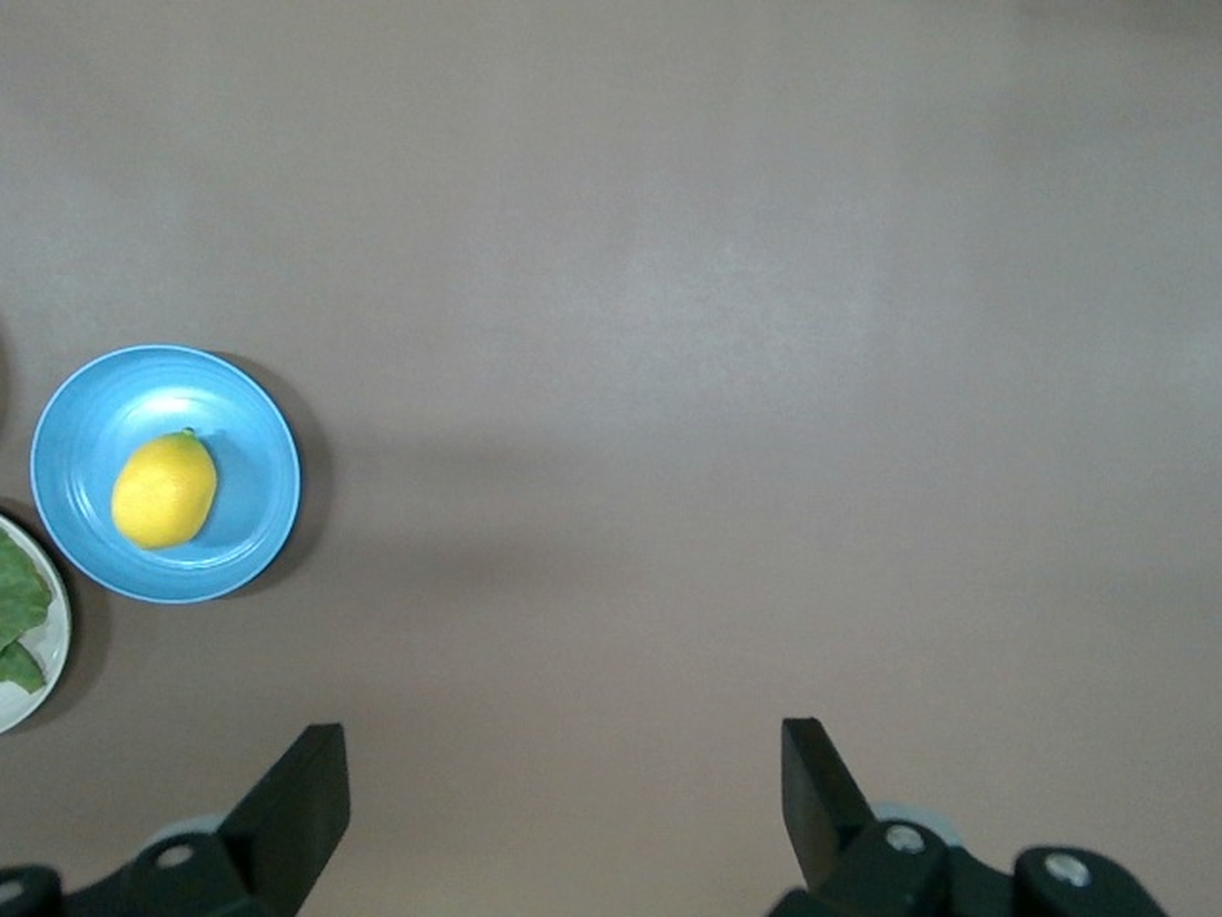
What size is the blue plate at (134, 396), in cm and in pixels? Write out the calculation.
Real size ≈ 20.1 cm
Edges: (31, 474), (300, 474)
Size in pixels = 300 - 31 = 269 px
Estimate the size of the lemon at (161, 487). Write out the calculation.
Real size ≈ 7.6 cm
Edges: (147, 443), (180, 542)
Size in pixels = √((180 - 147)² + (542 - 443)²) = 104 px
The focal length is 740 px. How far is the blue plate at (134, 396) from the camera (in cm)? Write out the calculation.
Depth = focal length · real size / size in pixels = 740 · 20.1 / 269 = 55.3 cm
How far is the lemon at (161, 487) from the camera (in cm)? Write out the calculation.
Depth = focal length · real size / size in pixels = 740 · 7.6 / 104 = 54.1 cm
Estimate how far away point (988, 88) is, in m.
0.577
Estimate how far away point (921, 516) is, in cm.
61.2
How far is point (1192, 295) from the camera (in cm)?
60.0
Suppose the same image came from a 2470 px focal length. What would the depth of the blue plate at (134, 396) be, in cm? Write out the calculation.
Depth = focal length · real size / size in pixels = 2470 · 20.1 / 269 = 184.6 cm
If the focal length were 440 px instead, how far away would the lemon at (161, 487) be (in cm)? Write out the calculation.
Depth = focal length · real size / size in pixels = 440 · 7.6 / 104 = 32.2 cm
